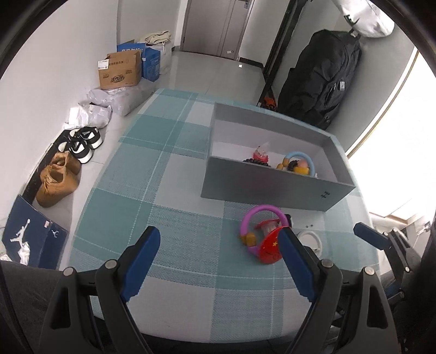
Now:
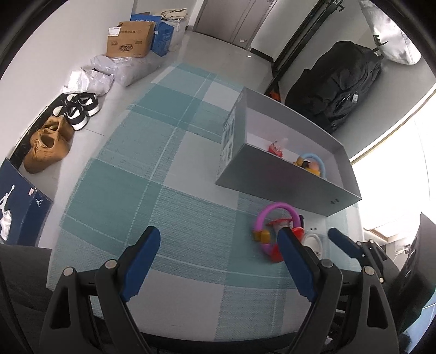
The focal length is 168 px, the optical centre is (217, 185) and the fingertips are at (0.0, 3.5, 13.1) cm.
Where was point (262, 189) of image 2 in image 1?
[244, 195]
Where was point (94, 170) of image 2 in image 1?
[95, 197]
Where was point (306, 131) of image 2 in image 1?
[289, 130]
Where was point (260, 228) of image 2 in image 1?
[245, 232]
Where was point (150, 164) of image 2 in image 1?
[141, 187]
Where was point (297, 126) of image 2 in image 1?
[277, 128]
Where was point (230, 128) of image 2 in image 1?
[207, 144]
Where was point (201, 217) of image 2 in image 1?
[188, 228]
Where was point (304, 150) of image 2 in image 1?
[290, 149]
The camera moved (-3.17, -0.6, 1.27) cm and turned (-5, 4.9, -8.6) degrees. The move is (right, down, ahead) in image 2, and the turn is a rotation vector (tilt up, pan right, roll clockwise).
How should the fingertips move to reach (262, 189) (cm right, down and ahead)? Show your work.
In image 1: (244, 195)
Lens distortion: small
Corrected for the turn = (244, 195) rotated by (5, -4.9, 8.6) degrees = (229, 183)
Shift in x = 229 - 262 = -33 px
Pixels from centre = 229 - 217 = 12 px
Depth = (focal length * move right - pixels from centre * move ahead) / shift = (168 * (-3.17) - 12 * 1.27) / (-33) = (-532.56 - 15.24) / (-33) = -547.8 / (-33) = 16.6 cm
Right of the camera = (x - centre x) * depth / focal length = (262 - 217) * 16.6 / 168 = 4.4 cm
Down from the camera = (y - centre y) * depth / focal length = (189 - 185) * 16.6 / 168 = 0.4 cm
Offset = (right, down, depth) - fingertips = (4.4, 0.4, 16.6) - (0.0, 3.5, 13.1) = (4.4, -3.1, 3.5) cm
Between the fingers? no
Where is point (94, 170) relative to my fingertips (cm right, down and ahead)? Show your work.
In image 1: (95, 197)
Lens distortion: too large to triangulate
Depth by eye ~ 12.3 cm
Right of the camera ~ -11.3 cm
Down from the camera ~ -1.5 cm
Offset = (right, down, depth) - fingertips = (-11.3, -1.5, 12.3) - (0.0, 3.5, 13.1) = (-11.3, -5.0, -0.8) cm
Between the fingers? no
